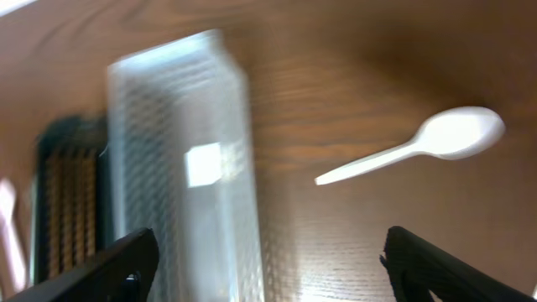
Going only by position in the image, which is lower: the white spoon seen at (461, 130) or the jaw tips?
The jaw tips
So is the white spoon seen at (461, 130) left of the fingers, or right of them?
Right
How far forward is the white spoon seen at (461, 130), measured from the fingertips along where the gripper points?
16.4 cm
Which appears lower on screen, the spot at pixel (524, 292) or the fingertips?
The spot at pixel (524, 292)
